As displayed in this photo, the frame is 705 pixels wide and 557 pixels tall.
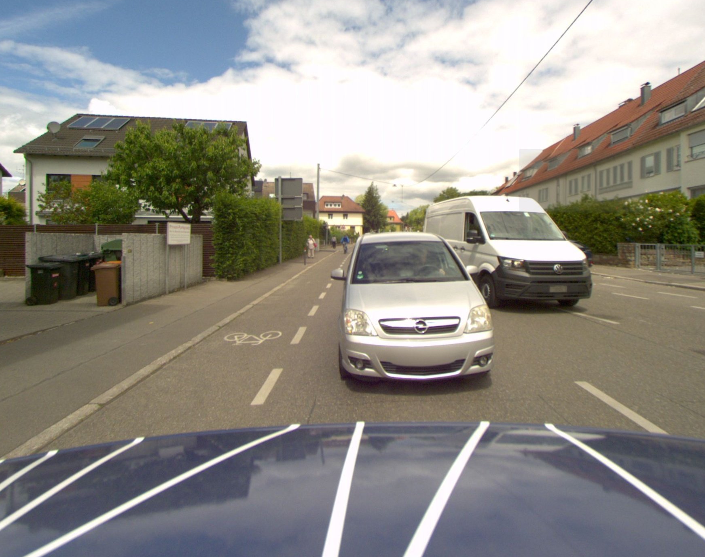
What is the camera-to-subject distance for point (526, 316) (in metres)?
7.51

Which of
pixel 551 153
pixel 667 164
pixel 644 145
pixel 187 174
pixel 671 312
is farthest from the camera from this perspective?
pixel 551 153

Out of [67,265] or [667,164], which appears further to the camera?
[667,164]

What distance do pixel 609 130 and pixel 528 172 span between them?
15.4 meters

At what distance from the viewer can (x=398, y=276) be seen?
6.38 m

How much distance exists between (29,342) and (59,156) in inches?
898

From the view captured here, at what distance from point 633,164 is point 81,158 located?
3735 centimetres

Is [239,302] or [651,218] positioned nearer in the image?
[239,302]

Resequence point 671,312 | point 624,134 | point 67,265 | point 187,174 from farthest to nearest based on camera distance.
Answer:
point 624,134 → point 187,174 → point 67,265 → point 671,312

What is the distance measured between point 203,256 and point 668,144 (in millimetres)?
27975

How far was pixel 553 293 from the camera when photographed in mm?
7582

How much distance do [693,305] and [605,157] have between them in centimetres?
2485

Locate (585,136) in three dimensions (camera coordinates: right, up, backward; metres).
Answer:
(25.19, 15.44, -37.83)

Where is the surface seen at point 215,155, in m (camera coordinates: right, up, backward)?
(-4.73, 4.24, -12.38)

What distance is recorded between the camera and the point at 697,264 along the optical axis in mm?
15422

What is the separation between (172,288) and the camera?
10.5m

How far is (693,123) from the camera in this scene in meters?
18.9

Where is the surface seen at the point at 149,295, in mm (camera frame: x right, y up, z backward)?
(-5040, -369, -9349)

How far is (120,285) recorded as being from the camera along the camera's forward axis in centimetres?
824

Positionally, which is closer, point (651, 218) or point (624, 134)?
point (651, 218)

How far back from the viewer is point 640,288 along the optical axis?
1189 cm

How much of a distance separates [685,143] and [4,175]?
4614cm

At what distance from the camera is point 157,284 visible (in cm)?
976
